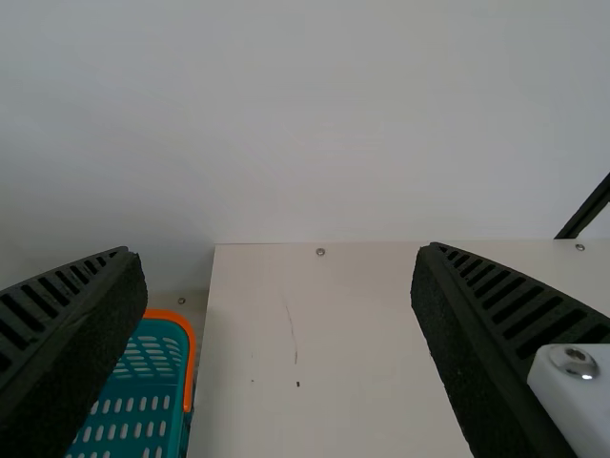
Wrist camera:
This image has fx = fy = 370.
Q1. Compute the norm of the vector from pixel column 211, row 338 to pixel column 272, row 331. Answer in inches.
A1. 3 inches

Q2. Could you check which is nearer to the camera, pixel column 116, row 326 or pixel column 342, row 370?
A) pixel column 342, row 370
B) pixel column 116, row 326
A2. B) pixel column 116, row 326

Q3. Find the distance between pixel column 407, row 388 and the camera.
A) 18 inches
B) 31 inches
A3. A) 18 inches

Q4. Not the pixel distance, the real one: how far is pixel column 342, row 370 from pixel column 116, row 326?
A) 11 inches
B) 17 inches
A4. B) 17 inches

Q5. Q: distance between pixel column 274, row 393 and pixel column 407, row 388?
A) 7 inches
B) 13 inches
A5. A) 7 inches

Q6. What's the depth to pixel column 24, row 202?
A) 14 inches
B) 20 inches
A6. B) 20 inches

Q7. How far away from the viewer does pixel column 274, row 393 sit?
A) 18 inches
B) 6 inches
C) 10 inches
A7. A) 18 inches

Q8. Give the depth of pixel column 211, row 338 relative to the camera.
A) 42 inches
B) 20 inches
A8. B) 20 inches

